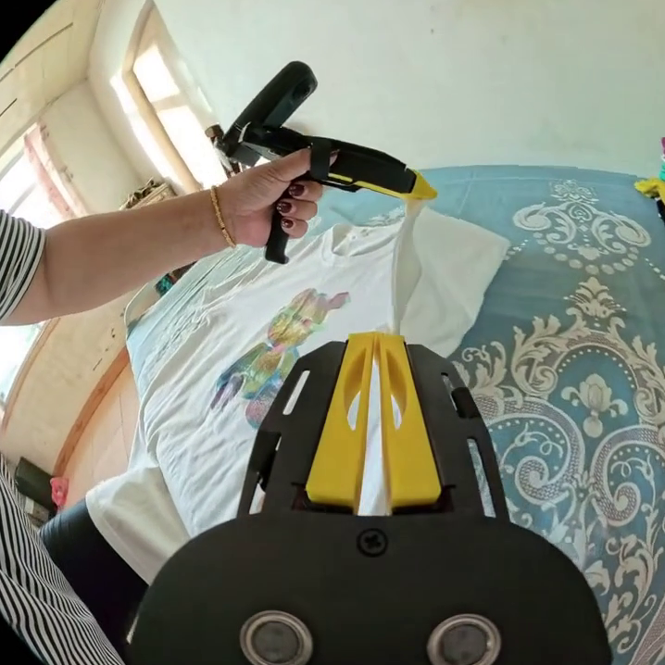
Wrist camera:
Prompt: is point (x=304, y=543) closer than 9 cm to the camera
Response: Yes

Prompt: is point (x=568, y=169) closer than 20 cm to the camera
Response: No

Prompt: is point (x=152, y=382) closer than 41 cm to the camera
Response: No

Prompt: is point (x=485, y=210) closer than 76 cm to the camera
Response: Yes

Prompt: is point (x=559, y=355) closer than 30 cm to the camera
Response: Yes

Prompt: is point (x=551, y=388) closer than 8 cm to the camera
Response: No

